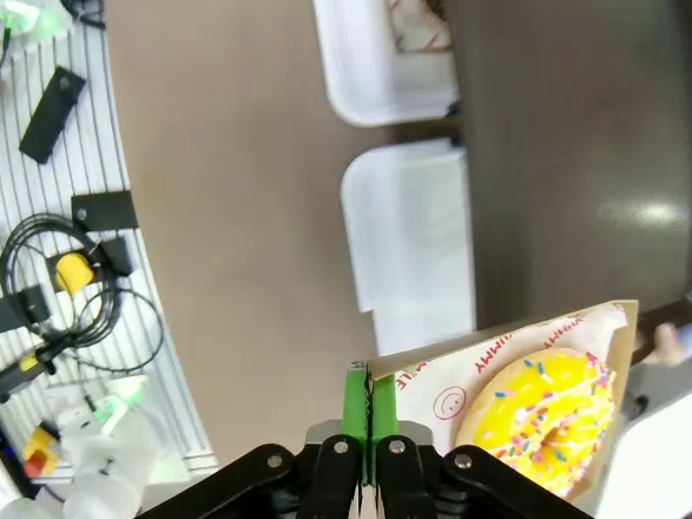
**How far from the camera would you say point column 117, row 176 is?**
57.5 cm

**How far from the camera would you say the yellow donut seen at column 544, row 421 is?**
15.5 cm

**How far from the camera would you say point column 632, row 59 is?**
29.7 cm

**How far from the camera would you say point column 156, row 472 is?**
68.2 cm

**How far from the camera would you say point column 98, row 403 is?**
62.4 cm

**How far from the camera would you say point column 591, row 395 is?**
15.9 cm

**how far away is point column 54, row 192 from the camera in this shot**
56.5 cm

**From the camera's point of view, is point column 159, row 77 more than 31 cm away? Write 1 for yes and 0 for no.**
1

